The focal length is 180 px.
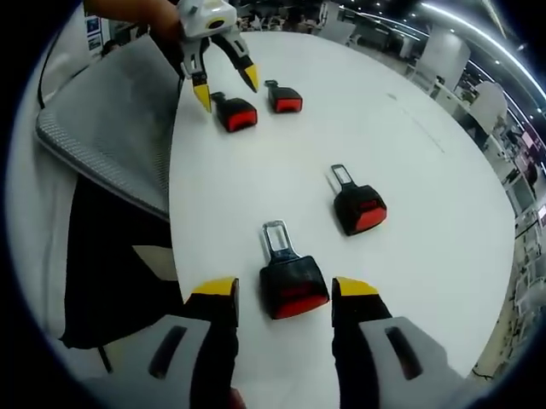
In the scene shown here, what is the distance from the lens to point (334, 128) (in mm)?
303

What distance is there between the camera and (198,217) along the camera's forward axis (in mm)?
185

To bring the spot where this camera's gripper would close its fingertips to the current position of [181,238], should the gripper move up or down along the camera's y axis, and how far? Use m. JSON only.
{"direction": "up", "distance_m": 0.027}

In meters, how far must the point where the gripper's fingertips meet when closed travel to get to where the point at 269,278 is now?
0.020

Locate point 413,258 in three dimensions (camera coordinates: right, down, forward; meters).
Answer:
(0.180, 0.071, 0.183)

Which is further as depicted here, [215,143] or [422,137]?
[422,137]

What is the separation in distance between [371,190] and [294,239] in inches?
4.09

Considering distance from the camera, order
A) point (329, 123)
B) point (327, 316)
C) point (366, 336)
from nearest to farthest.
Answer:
point (366, 336), point (327, 316), point (329, 123)

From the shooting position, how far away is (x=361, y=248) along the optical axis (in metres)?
0.186

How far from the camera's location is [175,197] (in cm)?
19.4

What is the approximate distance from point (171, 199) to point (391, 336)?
0.767ft

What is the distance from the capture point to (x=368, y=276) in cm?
16.9

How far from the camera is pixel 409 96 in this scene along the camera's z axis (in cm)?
50.3

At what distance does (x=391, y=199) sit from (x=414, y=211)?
4.9 cm

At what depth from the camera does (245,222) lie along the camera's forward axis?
0.188m

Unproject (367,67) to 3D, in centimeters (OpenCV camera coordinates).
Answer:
(40.8, -62.8, 57.2)

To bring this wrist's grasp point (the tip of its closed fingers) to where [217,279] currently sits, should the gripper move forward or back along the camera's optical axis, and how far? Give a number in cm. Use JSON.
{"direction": "forward", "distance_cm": 2.9}

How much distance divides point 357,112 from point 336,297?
0.407 meters

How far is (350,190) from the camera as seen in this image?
0.195 m

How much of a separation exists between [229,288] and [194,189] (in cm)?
14.9

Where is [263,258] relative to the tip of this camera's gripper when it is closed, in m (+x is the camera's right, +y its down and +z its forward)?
(-0.018, -0.010, 0.045)

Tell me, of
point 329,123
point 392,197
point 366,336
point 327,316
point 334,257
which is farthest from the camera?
point 329,123

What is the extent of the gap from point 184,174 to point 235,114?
11.2 cm

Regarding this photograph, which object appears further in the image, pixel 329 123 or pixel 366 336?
pixel 329 123

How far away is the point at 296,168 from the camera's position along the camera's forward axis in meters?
0.237

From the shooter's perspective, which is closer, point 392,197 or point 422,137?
point 392,197

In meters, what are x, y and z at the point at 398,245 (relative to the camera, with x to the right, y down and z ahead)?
(0.156, 0.053, 0.191)
